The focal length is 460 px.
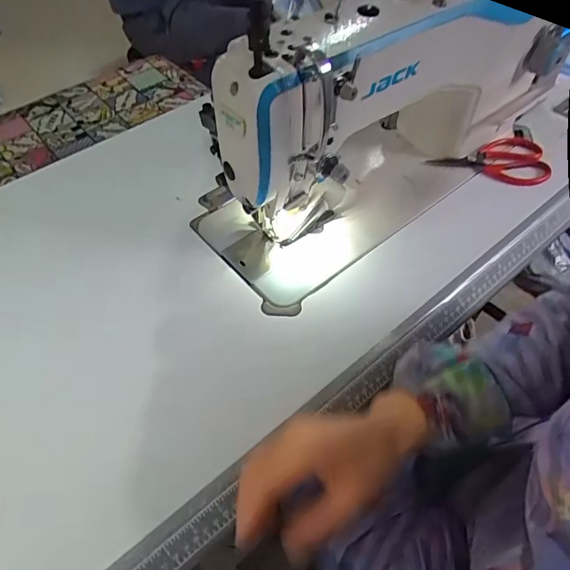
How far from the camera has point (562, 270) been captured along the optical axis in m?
0.812

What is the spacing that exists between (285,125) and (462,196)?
322mm

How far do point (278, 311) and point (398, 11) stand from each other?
313 millimetres

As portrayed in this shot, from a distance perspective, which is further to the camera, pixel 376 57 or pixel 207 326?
pixel 207 326

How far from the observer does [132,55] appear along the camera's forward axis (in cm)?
183.6

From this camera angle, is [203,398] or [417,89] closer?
[417,89]

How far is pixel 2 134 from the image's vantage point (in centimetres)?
70.2

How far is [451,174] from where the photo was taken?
625mm

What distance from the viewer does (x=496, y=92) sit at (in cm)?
57.0

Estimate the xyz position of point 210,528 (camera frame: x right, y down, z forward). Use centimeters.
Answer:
(-6.2, 20.4, 38.8)

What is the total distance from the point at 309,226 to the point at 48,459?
0.398m

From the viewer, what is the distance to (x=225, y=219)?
1.941ft

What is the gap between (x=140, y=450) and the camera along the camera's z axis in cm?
54.9

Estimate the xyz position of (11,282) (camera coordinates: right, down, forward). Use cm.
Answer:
(-28.1, -0.3, 47.4)

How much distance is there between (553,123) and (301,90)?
549mm

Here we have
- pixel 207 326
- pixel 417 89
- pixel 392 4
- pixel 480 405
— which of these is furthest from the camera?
pixel 207 326

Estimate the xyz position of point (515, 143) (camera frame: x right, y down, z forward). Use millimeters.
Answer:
(327, -200, 656)

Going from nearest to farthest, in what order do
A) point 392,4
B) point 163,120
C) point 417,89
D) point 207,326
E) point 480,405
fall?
point 480,405 → point 392,4 → point 417,89 → point 207,326 → point 163,120

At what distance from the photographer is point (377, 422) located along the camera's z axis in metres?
0.384

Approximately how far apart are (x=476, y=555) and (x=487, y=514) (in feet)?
0.167

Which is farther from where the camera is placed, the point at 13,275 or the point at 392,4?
the point at 13,275

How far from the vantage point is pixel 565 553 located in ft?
0.919

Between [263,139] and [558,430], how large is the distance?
32.0 centimetres
